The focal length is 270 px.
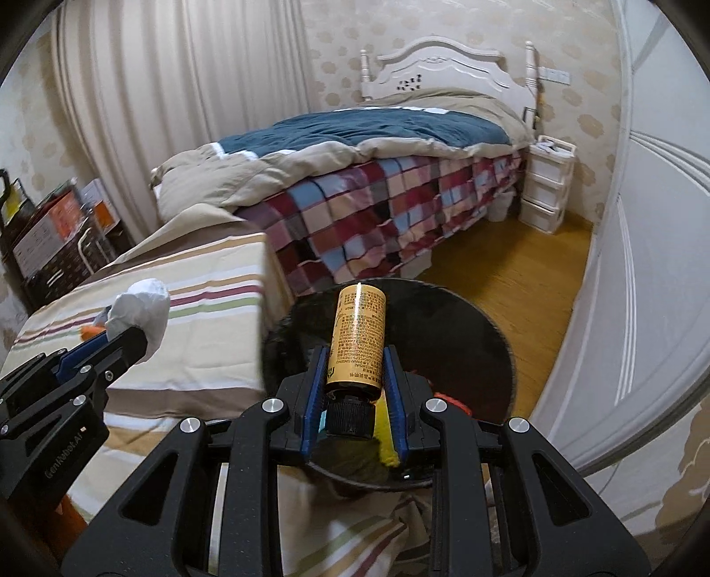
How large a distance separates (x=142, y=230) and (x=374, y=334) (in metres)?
2.141

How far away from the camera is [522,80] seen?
115.9cm

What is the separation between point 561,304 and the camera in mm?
978

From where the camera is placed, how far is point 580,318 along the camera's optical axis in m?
0.690

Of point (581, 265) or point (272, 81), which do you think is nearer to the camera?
point (581, 265)

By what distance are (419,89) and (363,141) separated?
5.003 feet

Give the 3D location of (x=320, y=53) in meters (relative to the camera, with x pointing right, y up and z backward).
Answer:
(-0.334, 2.157, -1.846)

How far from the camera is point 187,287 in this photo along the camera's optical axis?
28.6cm

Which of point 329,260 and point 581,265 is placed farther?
point 581,265

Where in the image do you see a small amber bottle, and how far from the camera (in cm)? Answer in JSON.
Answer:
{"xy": [357, 342], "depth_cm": 11.1}

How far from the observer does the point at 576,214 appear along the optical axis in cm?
141.6

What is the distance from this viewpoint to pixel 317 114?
168.1cm

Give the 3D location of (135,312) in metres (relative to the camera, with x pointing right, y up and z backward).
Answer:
(-0.115, -0.014, -0.108)

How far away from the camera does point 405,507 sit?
475 mm

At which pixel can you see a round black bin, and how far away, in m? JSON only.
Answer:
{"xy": [466, 337], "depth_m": 0.318}

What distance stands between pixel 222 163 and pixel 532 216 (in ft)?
5.465

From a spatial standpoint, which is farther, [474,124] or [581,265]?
[581,265]

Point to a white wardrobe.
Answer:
[657,222]

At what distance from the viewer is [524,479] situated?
0.142 feet

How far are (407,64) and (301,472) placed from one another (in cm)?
251.7
